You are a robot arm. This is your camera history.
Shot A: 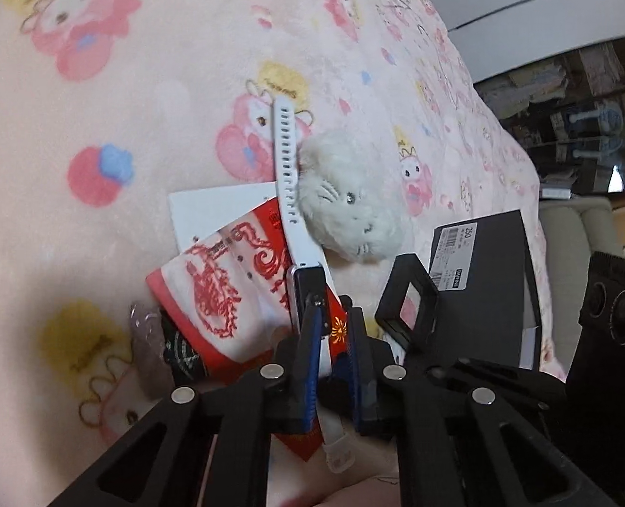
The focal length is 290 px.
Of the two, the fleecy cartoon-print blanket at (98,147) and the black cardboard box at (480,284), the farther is the black cardboard box.
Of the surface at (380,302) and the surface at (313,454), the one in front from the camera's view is the surface at (313,454).
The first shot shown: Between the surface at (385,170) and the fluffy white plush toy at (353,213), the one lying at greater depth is the surface at (385,170).
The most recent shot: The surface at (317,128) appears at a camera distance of 7.4 inches.
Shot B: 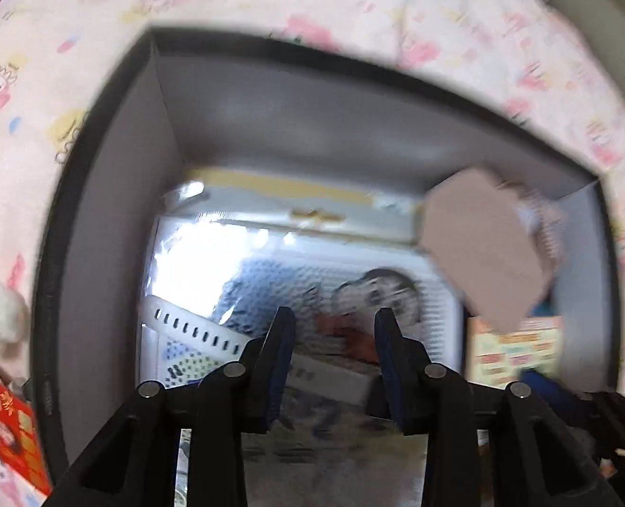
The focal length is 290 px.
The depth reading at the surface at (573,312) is 7.1 inches.
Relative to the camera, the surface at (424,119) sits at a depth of 5.9 inches.
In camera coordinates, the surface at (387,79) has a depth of 5.0 inches.
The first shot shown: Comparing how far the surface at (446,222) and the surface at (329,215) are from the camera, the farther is the surface at (446,222).
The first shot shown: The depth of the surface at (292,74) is 7.0 inches.
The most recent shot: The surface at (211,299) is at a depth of 6.1 inches.
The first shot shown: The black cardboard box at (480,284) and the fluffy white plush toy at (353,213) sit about 6.5 inches from each other.
